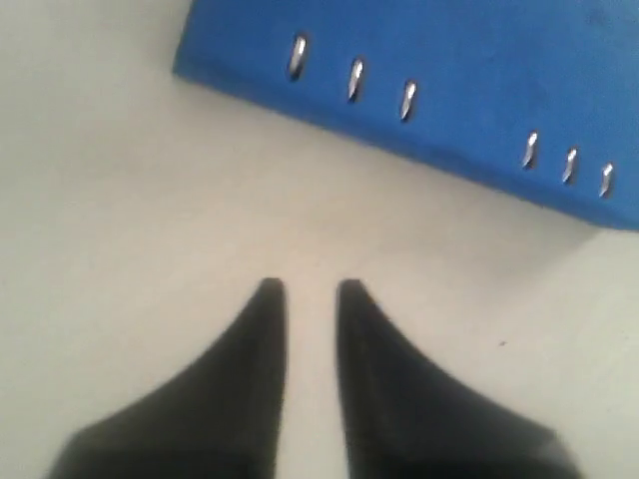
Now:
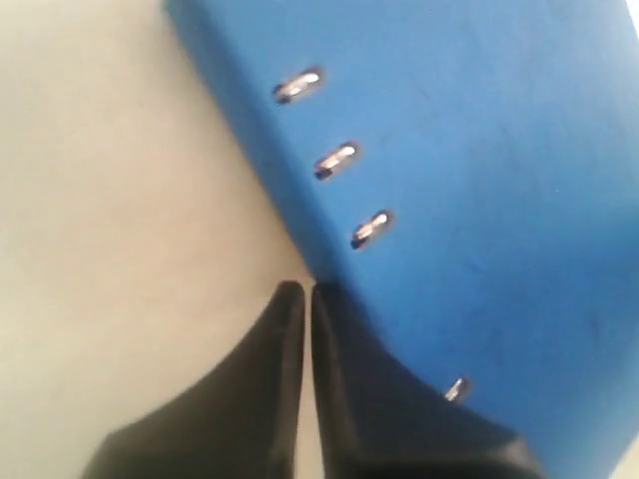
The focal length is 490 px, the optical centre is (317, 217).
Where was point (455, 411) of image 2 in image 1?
on the gripper
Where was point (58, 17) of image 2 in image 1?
out of view
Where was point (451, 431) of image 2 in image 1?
on the gripper
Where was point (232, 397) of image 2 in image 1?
on the gripper
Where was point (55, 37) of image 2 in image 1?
out of view
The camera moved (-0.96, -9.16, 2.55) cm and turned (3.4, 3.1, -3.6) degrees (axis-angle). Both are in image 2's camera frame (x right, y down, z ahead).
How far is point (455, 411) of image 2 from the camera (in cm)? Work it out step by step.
Match in image 1: it moves with the camera, so can't triangulate
Depth: about 6.9 cm
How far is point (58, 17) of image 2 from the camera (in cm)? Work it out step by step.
Match in image 1: out of view, so can't triangulate
Depth: about 12.3 cm
